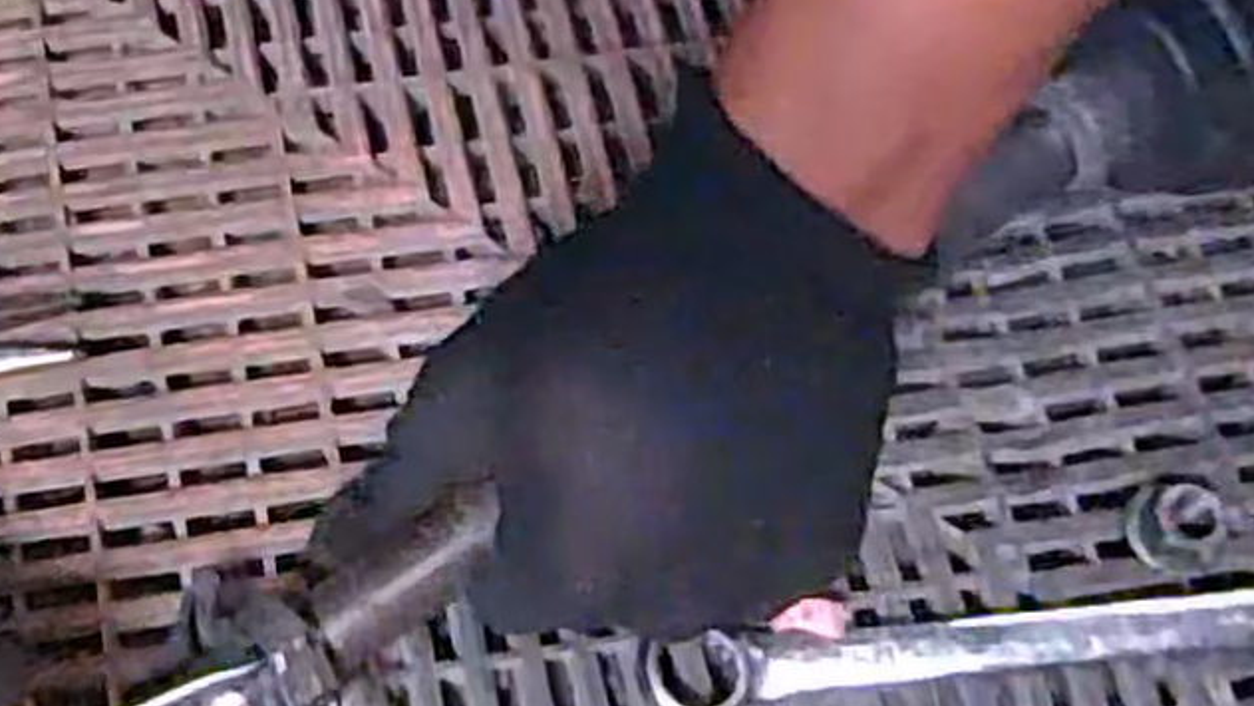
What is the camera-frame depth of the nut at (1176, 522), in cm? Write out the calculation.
Edges: (1124, 527), (1229, 527)
True size across the line of sight: about 2.6 cm
Size in the image = 1229 - 1124 = 105 px
Focal length: about 1520 px
Distance from the camera = focal length * true size / size in the image = 1520 * 2.6 / 105 = 37.6 cm
